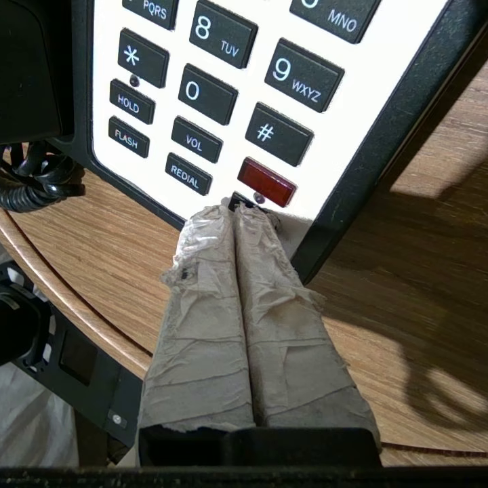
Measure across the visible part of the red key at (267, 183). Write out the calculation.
Physical span ≈ 1.5 cm
Endpoints: (241, 167), (291, 198)
Span in the image = √((291 - 241)² + (198 - 167)²) = 59 px
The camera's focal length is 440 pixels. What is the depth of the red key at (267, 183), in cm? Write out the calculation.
Distance from the camera = focal length × physical span / span in the image = 440 × 1.5 / 59 = 11.2 cm
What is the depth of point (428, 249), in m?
0.130
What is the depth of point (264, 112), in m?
0.097
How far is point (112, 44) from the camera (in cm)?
11.0
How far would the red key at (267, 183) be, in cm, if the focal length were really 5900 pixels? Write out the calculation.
Distance from the camera = focal length × physical span / span in the image = 5900 × 1.5 / 59 = 150.0 cm
